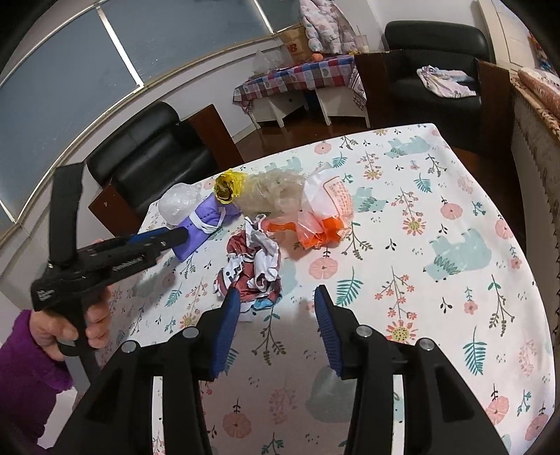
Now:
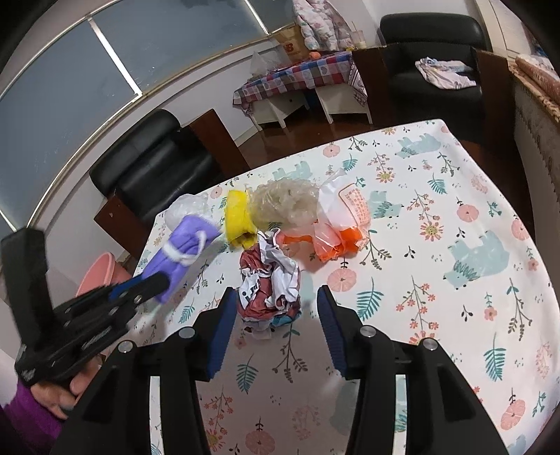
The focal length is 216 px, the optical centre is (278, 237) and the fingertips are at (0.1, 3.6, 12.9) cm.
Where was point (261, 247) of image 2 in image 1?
[247, 231]
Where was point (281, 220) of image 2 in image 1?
[269, 210]
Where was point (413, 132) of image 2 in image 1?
[404, 134]
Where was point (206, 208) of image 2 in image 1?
[199, 197]
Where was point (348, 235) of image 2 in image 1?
[330, 224]
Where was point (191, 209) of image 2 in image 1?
[185, 198]
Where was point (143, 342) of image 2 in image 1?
[130, 325]
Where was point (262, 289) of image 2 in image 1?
[246, 272]
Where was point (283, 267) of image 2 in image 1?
[265, 249]
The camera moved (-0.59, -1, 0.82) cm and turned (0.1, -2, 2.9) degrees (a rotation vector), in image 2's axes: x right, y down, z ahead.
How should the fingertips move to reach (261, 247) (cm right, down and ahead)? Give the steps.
Same point in image 1: (247, 231)
Lens distortion: small
Corrected for the turn = (247, 231) rotated by (-0.1, 2, -2.9) degrees = (254, 233)
Shift in y = 233 - 247 = -14 px
Pixels from centre = 233 - 237 = -4 px
Depth = (focal length * move down - pixels from centre * move ahead) / shift = (216 * (-1) - (-4) * 0.82) / (-14) = (-216 - (-3.28)) / (-14) = -212.72 / (-14) = 15.2 cm
Right of the camera = (x - centre x) * depth / focal length = (261 - 278) * 15.2 / 216 = -1.2 cm
Down from the camera = (y - centre y) * depth / focal length = (247 - 237) * 15.2 / 216 = 0.7 cm
From the fingertips = (right, down, depth) - fingertips = (-1.2, 0.7, 15.2) - (0.1, 3.6, 12.9) = (-1.3, -2.9, 2.3) cm
If I closed now, would that point be between the fingertips? no
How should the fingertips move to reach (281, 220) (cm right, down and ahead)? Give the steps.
Same point in image 1: (269, 210)
Lens distortion: small
Corrected for the turn = (269, 210) rotated by (-0.1, 2, -2.9) degrees = (275, 211)
Shift in y = 211 - 220 = -9 px, too small to triangulate
Estimated depth: about 18.9 cm
Right of the camera = (x - centre x) * depth / focal length = (281 - 278) * 18.9 / 216 = 0.3 cm
Down from the camera = (y - centre y) * depth / focal length = (220 - 237) * 18.9 / 216 = -1.5 cm
From the fingertips = (right, down, depth) - fingertips = (0.3, -1.5, 18.9) - (0.1, 3.6, 12.9) = (0.2, -5.1, 6.0) cm
If I closed now, would that point be between the fingertips? no
